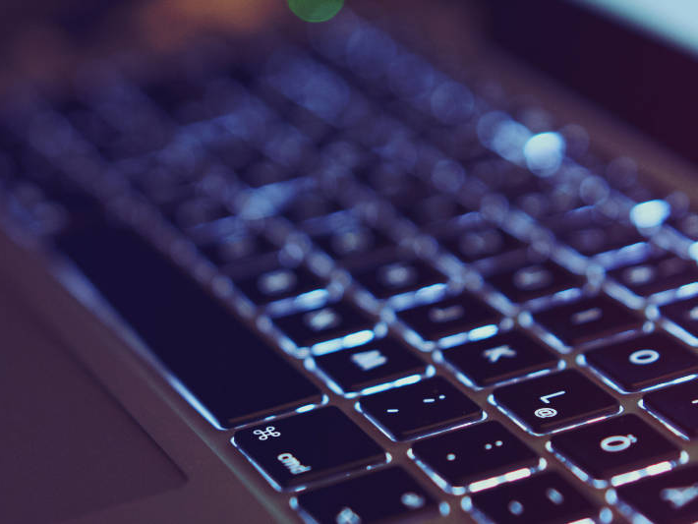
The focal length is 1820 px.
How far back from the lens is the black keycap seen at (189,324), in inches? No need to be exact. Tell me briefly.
Close to 13in.

